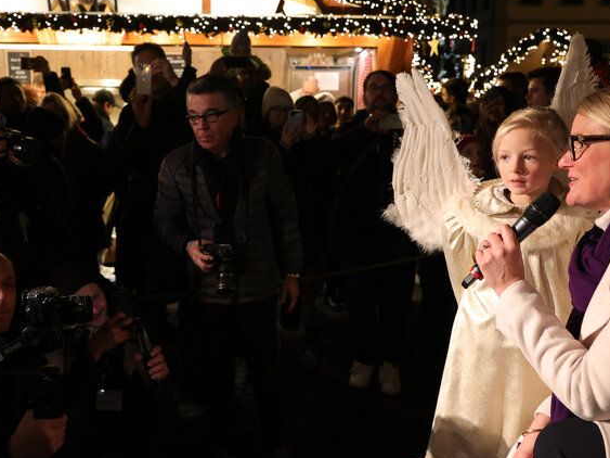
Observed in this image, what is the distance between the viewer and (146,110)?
478 cm

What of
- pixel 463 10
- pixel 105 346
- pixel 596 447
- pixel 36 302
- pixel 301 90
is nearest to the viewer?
pixel 596 447

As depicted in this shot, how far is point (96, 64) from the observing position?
1044 centimetres

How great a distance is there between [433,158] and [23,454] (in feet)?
6.42

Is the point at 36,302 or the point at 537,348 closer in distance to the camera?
the point at 537,348

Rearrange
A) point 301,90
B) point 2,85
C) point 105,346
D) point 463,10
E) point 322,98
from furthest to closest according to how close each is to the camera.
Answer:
1. point 463,10
2. point 301,90
3. point 322,98
4. point 2,85
5. point 105,346

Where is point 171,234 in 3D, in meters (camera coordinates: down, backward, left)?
(0.03, -3.59, 0.66)

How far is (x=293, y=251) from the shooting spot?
3780 mm

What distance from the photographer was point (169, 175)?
3.64m

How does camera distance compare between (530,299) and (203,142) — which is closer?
(530,299)

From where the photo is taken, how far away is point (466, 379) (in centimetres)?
284

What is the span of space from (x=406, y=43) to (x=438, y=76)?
801 mm

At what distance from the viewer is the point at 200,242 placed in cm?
347

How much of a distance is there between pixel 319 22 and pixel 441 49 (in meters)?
2.24

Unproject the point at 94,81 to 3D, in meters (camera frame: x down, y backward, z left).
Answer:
(-2.13, -10.48, 3.05)

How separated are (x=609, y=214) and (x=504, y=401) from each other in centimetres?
101

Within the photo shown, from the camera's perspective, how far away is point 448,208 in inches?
120

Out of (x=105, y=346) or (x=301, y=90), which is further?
(x=301, y=90)

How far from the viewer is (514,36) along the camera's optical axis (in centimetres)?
3368

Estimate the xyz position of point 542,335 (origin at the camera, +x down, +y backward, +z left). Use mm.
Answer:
(286, -2016, -632)

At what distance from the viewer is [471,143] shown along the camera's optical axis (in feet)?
14.9

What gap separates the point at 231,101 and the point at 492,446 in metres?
1.89

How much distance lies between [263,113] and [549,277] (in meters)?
3.25
